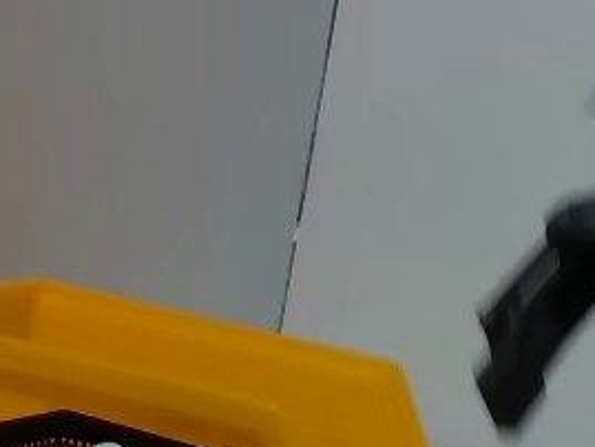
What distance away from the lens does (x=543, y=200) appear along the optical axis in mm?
887

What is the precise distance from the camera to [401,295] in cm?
92.7

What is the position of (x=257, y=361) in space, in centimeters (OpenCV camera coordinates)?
(-1.8, 6.1, 59.8)

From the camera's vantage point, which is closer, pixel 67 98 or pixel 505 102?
pixel 67 98

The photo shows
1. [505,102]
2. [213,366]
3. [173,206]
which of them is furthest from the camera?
[505,102]

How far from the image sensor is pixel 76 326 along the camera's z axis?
2.065 feet

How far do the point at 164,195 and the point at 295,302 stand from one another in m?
0.194

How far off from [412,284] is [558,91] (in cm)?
16.3

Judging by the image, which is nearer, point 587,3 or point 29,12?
point 29,12

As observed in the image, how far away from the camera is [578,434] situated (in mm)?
879

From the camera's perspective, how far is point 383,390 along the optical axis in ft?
1.892

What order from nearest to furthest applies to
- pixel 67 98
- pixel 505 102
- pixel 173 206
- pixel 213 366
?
1. pixel 213 366
2. pixel 67 98
3. pixel 173 206
4. pixel 505 102

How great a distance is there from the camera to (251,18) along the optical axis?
0.845m

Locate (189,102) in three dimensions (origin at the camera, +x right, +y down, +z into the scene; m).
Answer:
(-0.062, -0.069, 0.796)

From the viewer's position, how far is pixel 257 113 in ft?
2.865

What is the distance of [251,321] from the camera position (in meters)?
0.917

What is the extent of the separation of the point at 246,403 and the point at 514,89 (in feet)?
1.607

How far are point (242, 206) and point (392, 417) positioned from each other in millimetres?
324

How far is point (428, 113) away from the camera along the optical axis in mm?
918

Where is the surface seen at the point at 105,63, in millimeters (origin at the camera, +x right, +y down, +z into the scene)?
(-97, -81, 717)

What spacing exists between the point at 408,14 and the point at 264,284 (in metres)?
0.207

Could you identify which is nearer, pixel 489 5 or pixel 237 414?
pixel 237 414

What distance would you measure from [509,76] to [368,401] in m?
0.378
